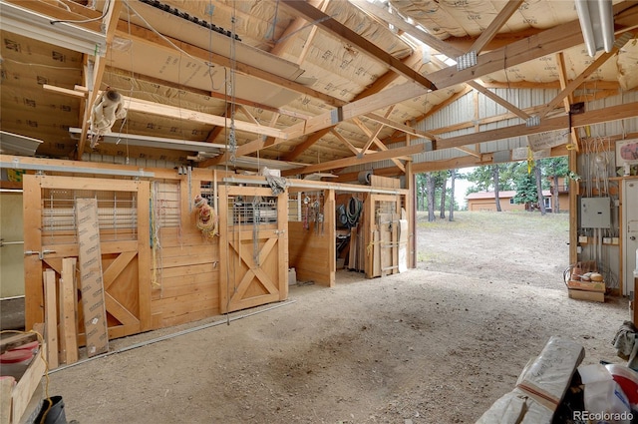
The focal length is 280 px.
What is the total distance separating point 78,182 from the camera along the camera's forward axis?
3.33 metres

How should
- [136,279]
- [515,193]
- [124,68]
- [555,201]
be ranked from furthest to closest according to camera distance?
[515,193] → [555,201] → [136,279] → [124,68]

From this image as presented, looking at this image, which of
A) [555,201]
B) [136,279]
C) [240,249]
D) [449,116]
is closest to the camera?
[136,279]

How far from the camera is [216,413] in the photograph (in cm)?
226

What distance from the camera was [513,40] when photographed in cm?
432

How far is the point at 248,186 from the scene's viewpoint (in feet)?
16.1

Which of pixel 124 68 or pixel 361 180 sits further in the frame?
pixel 361 180

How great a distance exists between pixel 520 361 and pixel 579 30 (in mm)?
3115

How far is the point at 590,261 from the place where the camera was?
220 inches

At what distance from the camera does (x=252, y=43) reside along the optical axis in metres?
4.35

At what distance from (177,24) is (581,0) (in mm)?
2655

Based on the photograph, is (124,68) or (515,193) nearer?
(124,68)

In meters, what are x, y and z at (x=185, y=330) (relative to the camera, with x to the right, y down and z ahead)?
(-1.81, 1.61, 3.81)

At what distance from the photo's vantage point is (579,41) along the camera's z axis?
213 cm

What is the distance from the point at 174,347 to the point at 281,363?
4.49 ft

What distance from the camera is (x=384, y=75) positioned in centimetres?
609

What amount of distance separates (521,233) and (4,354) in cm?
1548

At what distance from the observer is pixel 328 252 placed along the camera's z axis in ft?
20.5

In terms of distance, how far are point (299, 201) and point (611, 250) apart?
671 cm

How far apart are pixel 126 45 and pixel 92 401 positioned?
9.90 ft

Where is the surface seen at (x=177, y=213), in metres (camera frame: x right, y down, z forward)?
(-2.09, 0.03, 4.14)

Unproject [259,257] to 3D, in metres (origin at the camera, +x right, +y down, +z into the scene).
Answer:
(-1.03, 0.80, 4.88)

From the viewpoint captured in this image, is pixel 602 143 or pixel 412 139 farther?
pixel 412 139
